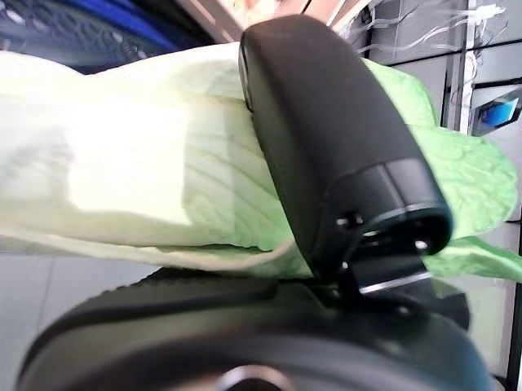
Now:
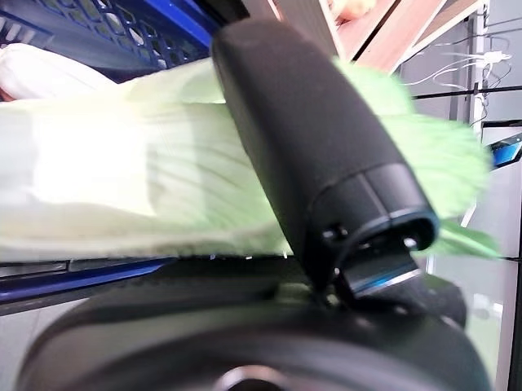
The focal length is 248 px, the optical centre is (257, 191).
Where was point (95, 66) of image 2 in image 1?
[66, 63]
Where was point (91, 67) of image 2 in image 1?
[63, 64]
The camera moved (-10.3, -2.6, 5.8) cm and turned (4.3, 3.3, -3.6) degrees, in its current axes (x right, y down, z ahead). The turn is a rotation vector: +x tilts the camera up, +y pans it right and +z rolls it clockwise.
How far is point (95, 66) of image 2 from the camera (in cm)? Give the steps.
In image 1: (66, 63)
Lens distortion: small
With the camera's turn undone = (66, 63) rotated by (-4.3, -3.3, 3.6) degrees = (58, 68)
Shift in x = 58 - 95 = -37 px
Pixels from centre = 58 - 257 = -199 px
Depth = (focal length · move right - pixels from centre · move ahead) / shift = (248 · (-10.3) - (-199) · 5.8) / (-37) = (-2554.4 - (-1154.2)) / (-37) = -1400.2 / (-37) = 37.8 cm
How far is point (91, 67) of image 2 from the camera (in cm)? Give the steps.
In image 1: (63, 64)
Lens distortion: small
With the camera's turn undone = (63, 64) rotated by (-4.3, -3.3, 3.6) degrees = (55, 69)
Shift in x = 55 - 91 = -36 px
Pixels from centre = 55 - 257 = -202 px
Depth = (focal length · move right - pixels from centre · move ahead) / shift = (248 · (-10.3) - (-202) · 5.8) / (-36) = (-2554.4 - (-1171.6)) / (-36) = -1382.8 / (-36) = 38.4 cm
